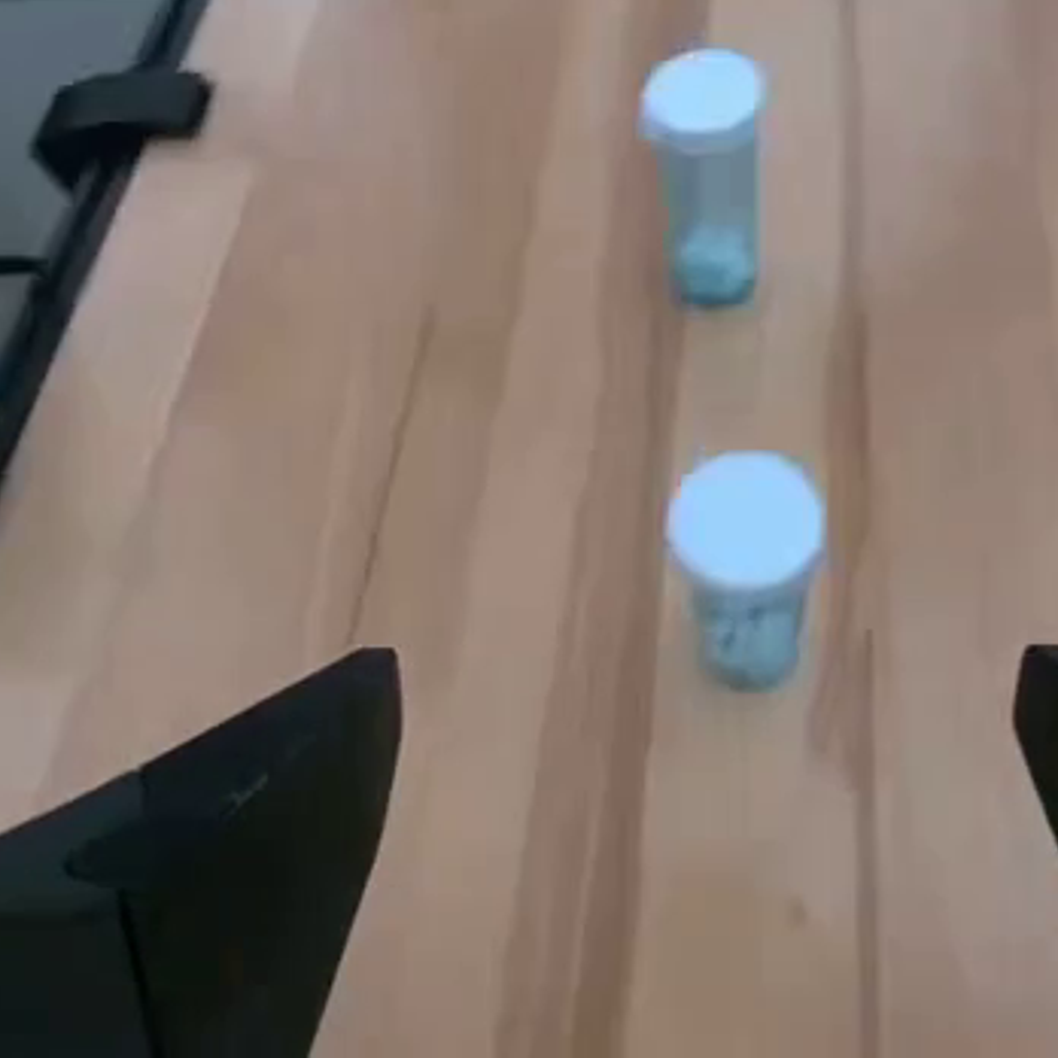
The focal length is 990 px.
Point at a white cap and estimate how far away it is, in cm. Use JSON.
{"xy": [706, 86], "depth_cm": 21.3}
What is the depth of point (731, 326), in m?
0.259
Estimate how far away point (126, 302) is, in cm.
29.2
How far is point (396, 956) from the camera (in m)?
0.199
